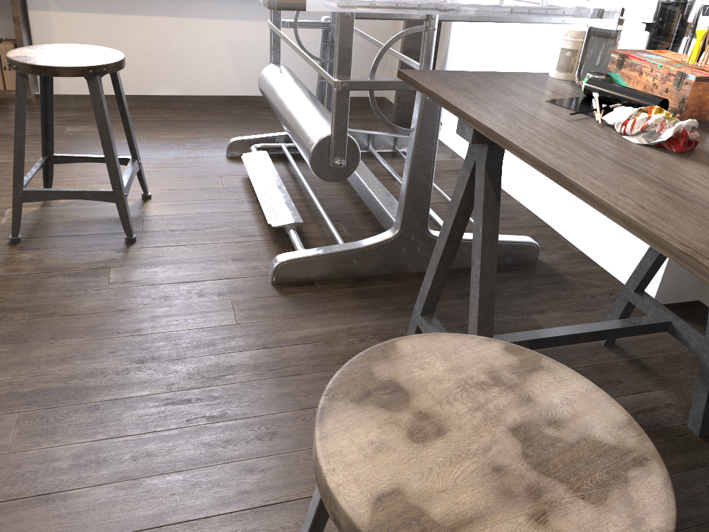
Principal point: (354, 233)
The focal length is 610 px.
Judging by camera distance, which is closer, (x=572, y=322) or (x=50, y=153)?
(x=572, y=322)

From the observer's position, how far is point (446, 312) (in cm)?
167

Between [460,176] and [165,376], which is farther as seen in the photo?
[165,376]

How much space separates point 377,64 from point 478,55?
3.96ft

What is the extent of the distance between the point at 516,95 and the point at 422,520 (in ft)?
2.82

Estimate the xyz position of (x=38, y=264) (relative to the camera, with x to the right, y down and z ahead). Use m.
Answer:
(-0.88, 0.08, 1.71)

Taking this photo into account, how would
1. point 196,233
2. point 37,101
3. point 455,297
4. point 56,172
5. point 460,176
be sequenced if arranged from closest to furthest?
point 460,176, point 455,297, point 196,233, point 56,172, point 37,101

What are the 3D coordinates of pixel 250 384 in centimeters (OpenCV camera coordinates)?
(-23, 33, 135)

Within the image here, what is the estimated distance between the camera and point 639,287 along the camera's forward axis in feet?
4.82

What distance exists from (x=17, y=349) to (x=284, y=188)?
3.30ft

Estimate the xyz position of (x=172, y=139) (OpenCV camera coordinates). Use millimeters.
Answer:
(-810, -419, 2722)

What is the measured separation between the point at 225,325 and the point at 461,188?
742mm

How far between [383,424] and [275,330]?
1005mm

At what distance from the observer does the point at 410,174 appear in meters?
1.69

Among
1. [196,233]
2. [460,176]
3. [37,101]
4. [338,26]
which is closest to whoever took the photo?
[460,176]

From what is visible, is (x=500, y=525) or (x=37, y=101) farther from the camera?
(x=37, y=101)

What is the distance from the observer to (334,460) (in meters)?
0.51

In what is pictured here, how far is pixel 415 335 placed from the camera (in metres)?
0.68

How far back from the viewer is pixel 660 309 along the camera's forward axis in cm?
141

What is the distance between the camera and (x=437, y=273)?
122 cm

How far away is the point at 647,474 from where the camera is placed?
0.53 m

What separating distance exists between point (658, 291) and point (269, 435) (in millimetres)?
1210

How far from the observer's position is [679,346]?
162 centimetres
